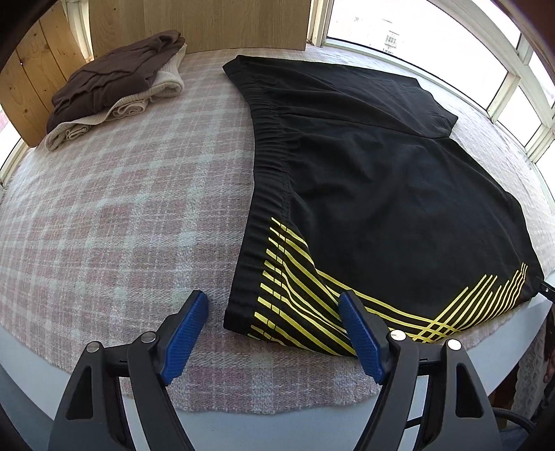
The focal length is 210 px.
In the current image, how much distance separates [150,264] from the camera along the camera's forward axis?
0.404ft

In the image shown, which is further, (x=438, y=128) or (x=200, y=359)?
(x=438, y=128)

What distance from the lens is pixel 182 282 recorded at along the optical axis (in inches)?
4.70

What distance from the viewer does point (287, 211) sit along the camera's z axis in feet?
0.42

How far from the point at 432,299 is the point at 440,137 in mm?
225

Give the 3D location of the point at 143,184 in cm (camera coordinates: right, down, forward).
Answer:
(-11.0, -4.1, 15.2)

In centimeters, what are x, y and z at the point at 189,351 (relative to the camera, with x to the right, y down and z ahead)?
(-3.8, 5.3, 7.9)

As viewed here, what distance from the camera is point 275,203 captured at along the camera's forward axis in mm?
126

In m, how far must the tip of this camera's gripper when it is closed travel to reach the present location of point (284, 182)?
0.07

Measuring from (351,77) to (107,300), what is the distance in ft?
1.42

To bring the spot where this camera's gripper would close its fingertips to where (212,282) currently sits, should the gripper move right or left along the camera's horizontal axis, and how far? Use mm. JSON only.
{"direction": "left", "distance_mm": 37}

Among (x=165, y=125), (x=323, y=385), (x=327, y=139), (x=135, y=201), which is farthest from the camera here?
(x=165, y=125)

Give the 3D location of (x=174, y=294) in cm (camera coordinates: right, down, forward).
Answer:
(-6.0, 3.7, 11.6)

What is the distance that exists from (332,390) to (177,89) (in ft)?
1.12

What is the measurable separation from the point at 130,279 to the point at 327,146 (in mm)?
180

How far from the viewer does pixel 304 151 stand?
159 mm

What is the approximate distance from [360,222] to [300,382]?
11.0 centimetres

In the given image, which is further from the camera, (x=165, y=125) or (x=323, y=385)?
(x=165, y=125)

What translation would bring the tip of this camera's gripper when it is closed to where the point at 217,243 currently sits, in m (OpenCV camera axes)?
(-0.036, -0.028, 0.003)

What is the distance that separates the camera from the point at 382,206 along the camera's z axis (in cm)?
14.8

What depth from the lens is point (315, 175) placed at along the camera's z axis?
151mm

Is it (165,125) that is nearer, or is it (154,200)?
(154,200)

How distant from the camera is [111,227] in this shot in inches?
5.23

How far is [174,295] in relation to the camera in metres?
0.12

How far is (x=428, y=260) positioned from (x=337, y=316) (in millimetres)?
92

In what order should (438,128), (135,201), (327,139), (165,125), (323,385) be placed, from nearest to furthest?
1. (323,385)
2. (135,201)
3. (327,139)
4. (165,125)
5. (438,128)

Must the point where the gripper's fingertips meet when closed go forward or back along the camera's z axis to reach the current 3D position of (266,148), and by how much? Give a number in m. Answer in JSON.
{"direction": "forward", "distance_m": 0.024}
